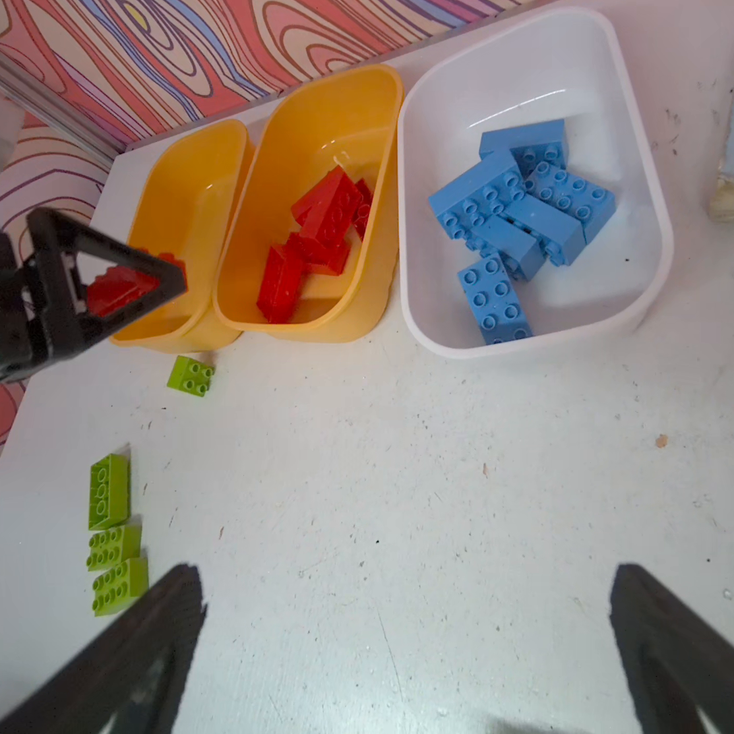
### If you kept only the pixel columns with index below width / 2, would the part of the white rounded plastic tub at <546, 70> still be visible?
no

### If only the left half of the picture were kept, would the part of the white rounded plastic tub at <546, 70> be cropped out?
yes

